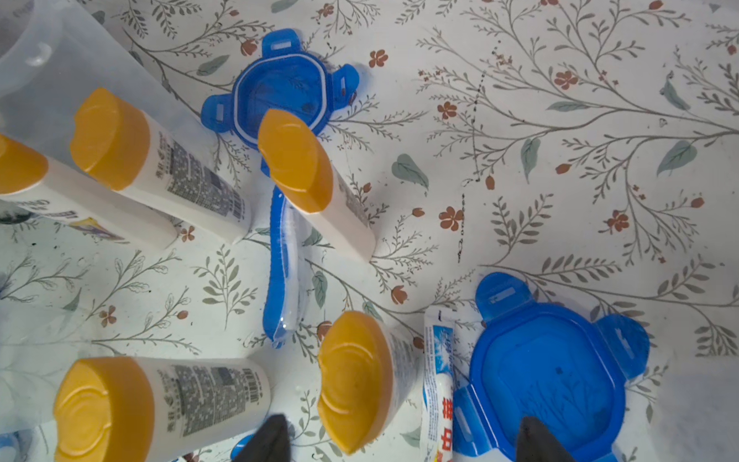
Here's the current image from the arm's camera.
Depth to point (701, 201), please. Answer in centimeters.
22.2
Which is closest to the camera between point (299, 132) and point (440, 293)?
point (299, 132)
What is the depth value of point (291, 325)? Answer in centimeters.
24.7
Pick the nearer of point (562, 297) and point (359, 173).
point (562, 297)
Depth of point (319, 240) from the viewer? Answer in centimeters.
27.0
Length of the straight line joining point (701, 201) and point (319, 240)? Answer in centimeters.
25.7
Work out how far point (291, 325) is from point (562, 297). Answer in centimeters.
17.4
